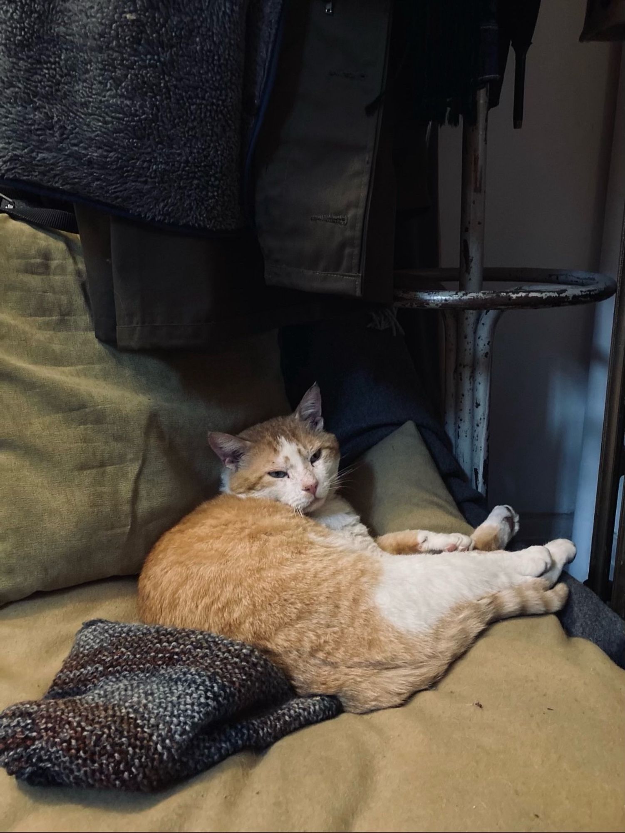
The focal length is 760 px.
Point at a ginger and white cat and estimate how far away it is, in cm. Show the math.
Location: (335, 572)
Edges: (169, 532), (558, 609)
Size in the image = √((558 - 169)² + (609 - 532)²) = 397 px
Real size ≈ 42.0 cm
Distance = focal length × real size / size in the image = 760 × 42.0 / 397 = 80.4 cm
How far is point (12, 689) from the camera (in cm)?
73.4
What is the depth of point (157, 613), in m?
0.801
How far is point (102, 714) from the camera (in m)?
0.628
